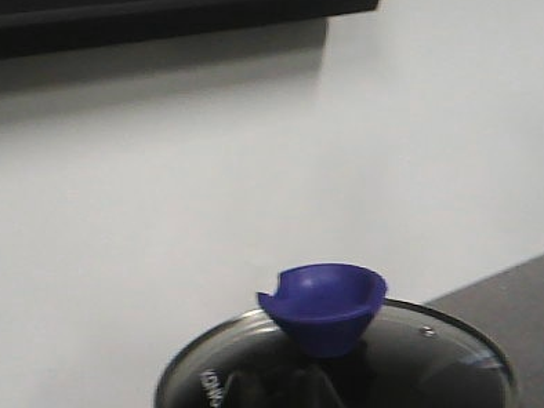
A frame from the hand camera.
The spot at pixel column 256, row 186 sits 57.8 centimeters from the camera.
The spot at pixel column 352, row 128 sits 61.7 centimeters from the camera.
The spot at pixel column 343, row 319 sits 28.7 centimeters from the camera.
The spot at pixel column 49, row 279 sits 50.6 centimeters from the camera.
The spot at pixel column 222, row 381 sits 33.4 centimeters from the camera.
